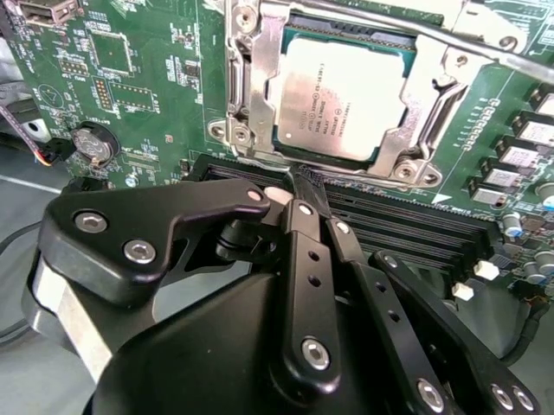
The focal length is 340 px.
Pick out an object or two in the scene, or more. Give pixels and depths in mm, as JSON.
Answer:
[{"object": "cpu cover", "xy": [424, 91], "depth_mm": 114}]

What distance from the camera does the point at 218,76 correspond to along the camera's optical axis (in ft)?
0.44

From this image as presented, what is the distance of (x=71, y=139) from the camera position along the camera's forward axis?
0.18 meters

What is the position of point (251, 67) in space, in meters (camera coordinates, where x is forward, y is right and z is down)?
(0.122, -0.009, -0.049)

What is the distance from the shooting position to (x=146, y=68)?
5.50 inches

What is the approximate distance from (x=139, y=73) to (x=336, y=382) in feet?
0.45

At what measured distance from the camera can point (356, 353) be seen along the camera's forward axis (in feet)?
0.26

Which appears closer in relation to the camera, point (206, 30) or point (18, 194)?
point (206, 30)

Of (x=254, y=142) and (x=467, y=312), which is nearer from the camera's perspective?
(x=254, y=142)

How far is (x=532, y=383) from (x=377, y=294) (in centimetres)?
12.4

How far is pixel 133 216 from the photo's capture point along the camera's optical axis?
0.261ft

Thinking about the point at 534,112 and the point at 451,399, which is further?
the point at 534,112

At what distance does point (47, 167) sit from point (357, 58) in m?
0.20

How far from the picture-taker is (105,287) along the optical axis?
0.07m

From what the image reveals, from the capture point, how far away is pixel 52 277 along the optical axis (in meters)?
0.07

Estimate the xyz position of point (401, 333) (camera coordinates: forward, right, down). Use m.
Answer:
(0.080, 0.029, 0.030)

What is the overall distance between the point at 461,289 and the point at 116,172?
190 mm

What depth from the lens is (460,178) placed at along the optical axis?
141 millimetres
